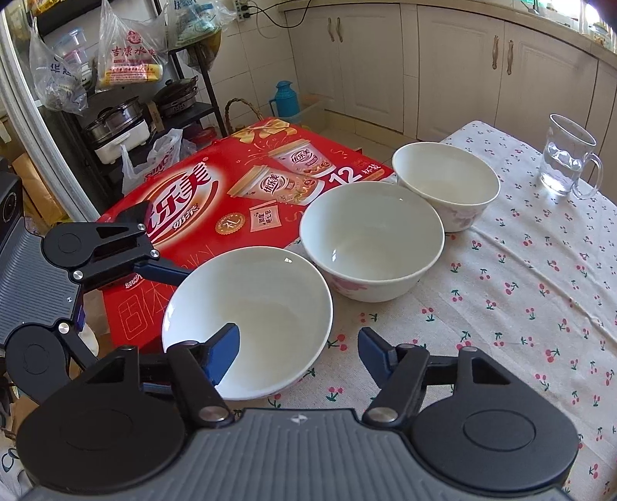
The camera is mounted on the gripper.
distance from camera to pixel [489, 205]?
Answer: 10.7 in
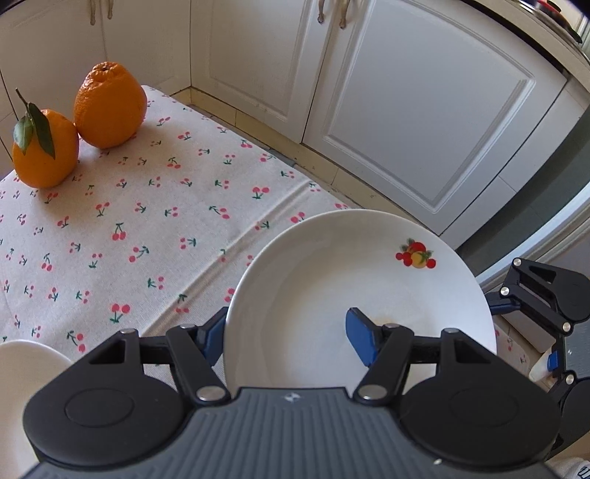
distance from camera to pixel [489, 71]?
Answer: 15.7 in
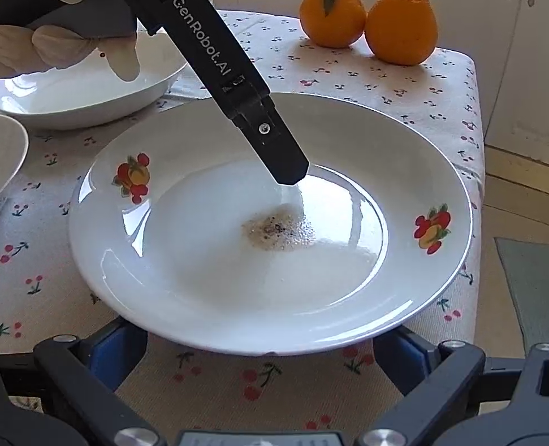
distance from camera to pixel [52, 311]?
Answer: 6.8 in
